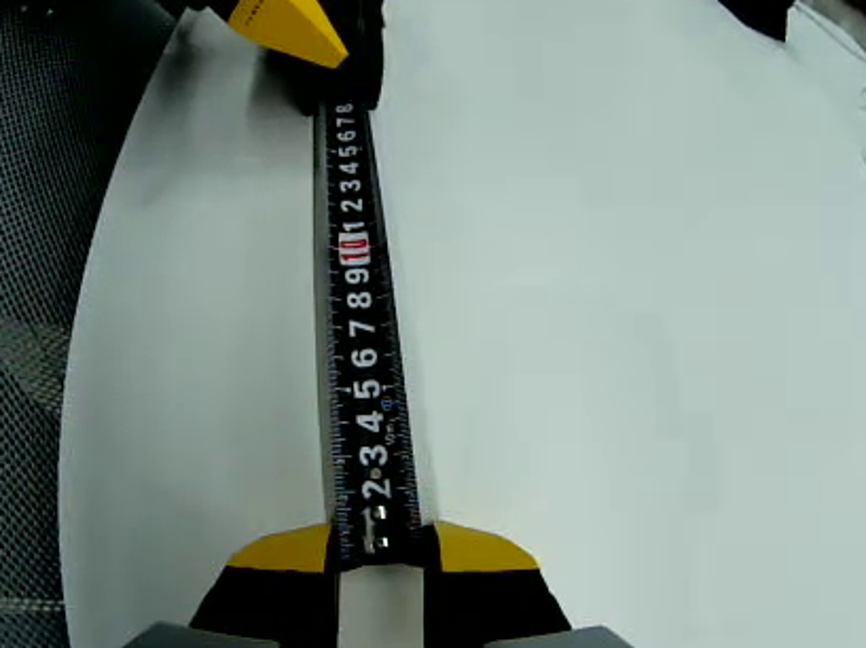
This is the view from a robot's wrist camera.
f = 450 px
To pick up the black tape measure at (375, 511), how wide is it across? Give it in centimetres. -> 2.2 cm wide.
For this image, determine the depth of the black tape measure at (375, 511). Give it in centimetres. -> About 10.8 cm.
